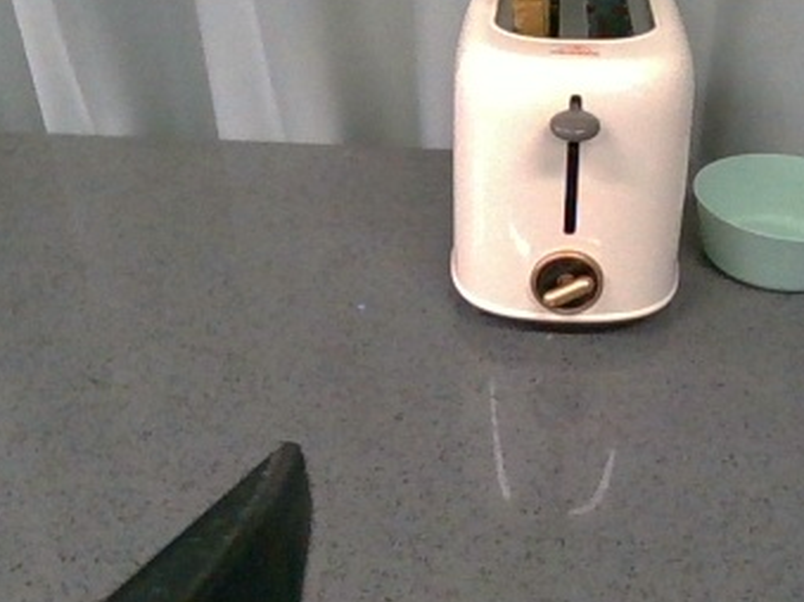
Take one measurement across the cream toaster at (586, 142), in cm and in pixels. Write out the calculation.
True size: about 12.7 cm
Edges: (453, 137), (689, 147)
Size in the image = sqrt((689 - 453)^2 + (147 - 137)^2) = 236 px
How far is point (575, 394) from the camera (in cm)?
51.1
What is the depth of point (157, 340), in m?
0.55
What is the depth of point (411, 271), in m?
0.62
